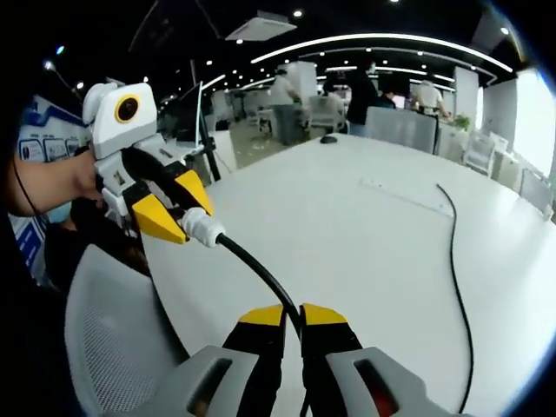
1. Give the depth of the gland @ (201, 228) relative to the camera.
11.0cm
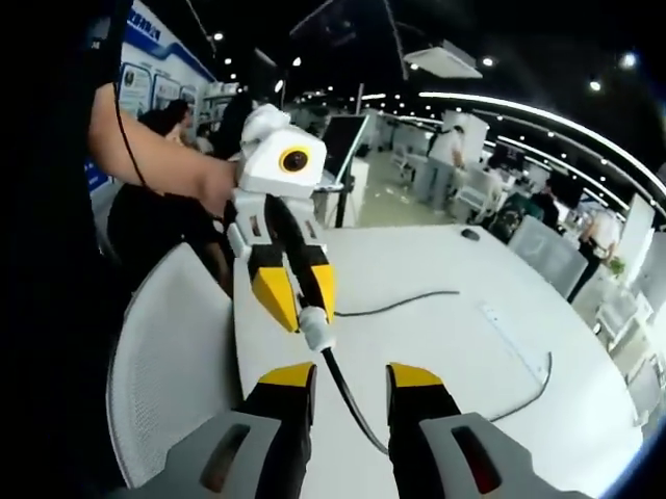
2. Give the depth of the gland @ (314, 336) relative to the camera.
13.2cm
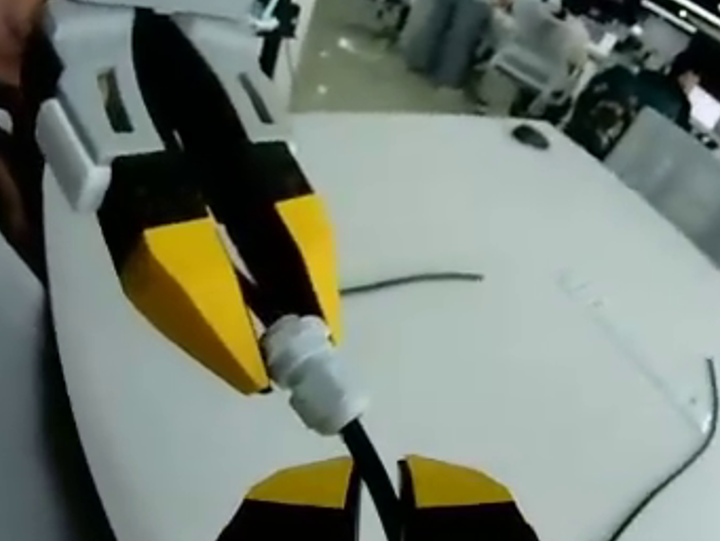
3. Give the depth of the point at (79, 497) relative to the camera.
22.8cm
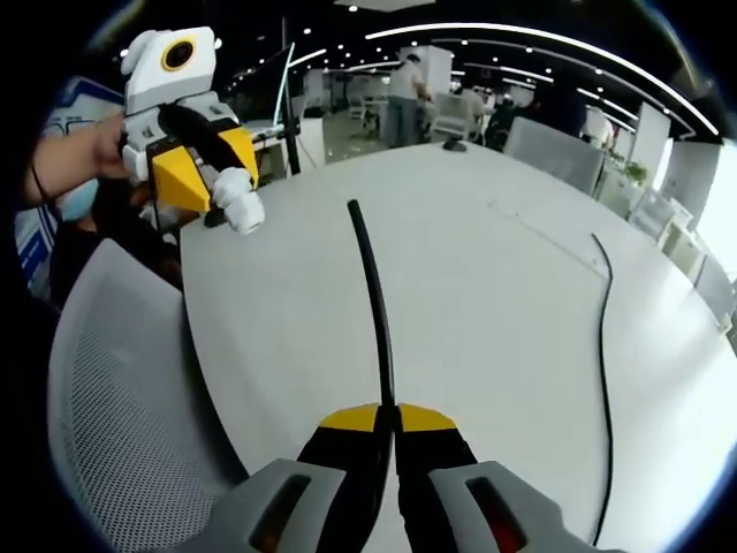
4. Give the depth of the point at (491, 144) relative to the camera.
195.7cm
